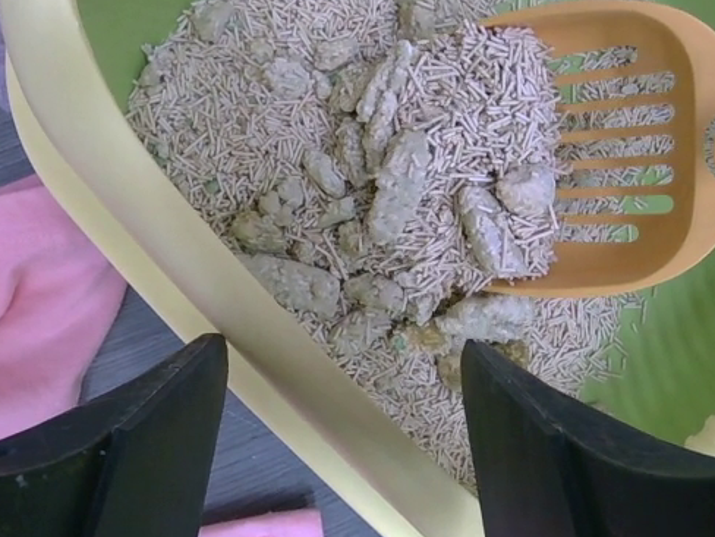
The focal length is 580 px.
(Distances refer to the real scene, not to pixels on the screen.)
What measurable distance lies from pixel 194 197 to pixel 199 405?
13.5cm

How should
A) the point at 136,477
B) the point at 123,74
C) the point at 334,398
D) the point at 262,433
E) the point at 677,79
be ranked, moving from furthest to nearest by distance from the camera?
the point at 262,433 → the point at 123,74 → the point at 677,79 → the point at 334,398 → the point at 136,477

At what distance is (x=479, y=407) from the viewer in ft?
0.422

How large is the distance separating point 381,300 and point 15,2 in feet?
0.569

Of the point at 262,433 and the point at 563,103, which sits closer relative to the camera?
the point at 563,103

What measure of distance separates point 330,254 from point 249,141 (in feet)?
0.189

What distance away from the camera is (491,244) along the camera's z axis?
22.8cm

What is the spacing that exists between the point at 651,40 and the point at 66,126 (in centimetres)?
17.3

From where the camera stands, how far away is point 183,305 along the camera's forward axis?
0.181 metres

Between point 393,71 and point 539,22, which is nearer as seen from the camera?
point 539,22

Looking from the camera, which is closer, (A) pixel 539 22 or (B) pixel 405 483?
(B) pixel 405 483

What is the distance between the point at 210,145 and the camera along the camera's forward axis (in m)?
0.238

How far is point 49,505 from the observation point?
0.198 feet

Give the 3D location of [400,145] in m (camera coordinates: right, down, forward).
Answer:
(0.017, -0.048, 0.226)

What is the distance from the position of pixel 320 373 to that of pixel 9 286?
0.176 meters

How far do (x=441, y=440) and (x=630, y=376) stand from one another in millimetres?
103

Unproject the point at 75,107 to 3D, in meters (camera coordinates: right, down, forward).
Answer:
(-0.058, -0.033, 0.118)

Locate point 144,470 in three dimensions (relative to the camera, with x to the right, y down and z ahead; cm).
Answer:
(-3.3, 3.2, 8.8)

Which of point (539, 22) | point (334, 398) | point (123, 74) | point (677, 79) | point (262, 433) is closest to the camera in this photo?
point (334, 398)

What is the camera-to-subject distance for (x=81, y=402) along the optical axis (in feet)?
0.851

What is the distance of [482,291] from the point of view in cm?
25.1

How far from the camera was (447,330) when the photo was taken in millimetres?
252

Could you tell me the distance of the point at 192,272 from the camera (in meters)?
0.128
